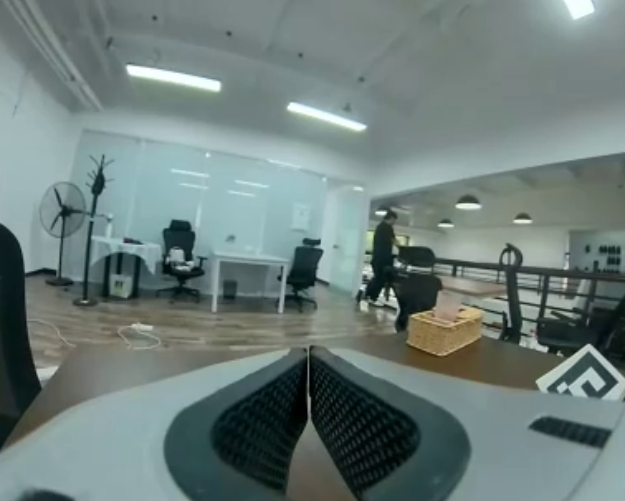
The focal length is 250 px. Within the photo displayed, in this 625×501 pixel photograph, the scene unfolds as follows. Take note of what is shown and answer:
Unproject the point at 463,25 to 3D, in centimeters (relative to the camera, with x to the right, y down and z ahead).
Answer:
(182.8, -257.9, 201.2)

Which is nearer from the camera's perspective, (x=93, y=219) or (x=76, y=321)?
(x=76, y=321)

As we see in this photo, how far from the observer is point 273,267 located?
4.17 metres

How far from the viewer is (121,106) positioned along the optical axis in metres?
2.95

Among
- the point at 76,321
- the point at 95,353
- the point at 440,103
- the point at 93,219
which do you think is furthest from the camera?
the point at 440,103

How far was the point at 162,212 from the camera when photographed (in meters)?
3.37

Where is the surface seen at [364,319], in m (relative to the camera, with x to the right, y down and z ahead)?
(0.751, 1.008, 3.561)

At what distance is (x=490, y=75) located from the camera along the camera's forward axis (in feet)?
8.51

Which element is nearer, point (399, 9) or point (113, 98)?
point (399, 9)

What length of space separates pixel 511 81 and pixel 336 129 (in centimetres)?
312.6

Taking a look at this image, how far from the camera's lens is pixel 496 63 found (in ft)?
8.10

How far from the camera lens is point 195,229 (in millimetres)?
3609

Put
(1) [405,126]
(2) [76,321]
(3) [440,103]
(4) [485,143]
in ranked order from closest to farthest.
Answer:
(2) [76,321] → (4) [485,143] → (3) [440,103] → (1) [405,126]

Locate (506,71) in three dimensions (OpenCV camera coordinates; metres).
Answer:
(2.633, -2.296, 2.367)

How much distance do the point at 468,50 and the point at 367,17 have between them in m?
1.43

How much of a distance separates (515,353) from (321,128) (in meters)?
4.67

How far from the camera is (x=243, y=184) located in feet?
12.80

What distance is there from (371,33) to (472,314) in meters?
3.38

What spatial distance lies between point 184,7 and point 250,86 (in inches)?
67.77

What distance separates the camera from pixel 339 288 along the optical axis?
534.7 centimetres

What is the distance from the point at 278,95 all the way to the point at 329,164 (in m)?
1.59

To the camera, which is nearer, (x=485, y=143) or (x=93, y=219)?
(x=93, y=219)

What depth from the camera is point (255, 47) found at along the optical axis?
108.45 inches
